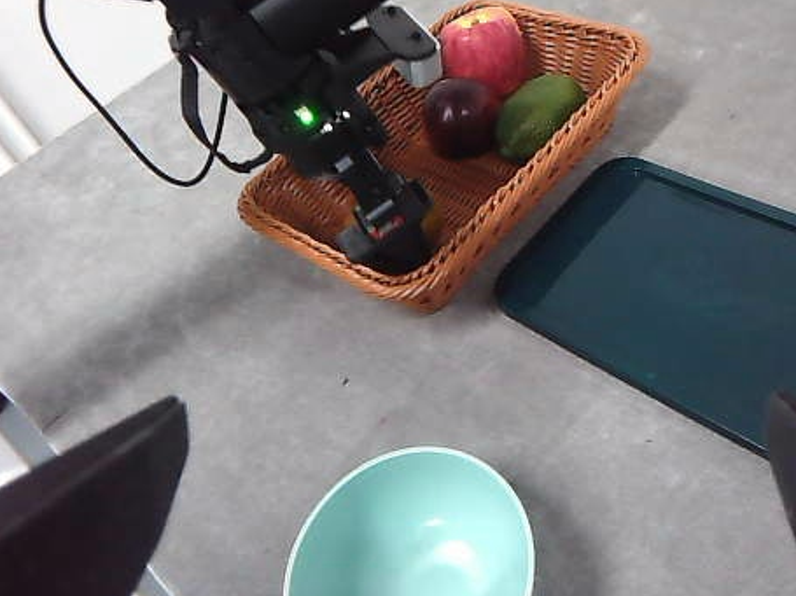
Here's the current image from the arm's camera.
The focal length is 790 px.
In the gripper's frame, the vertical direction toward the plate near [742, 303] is down.
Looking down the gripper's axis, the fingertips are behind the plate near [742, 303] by 33.1 centimetres.
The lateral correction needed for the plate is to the right.
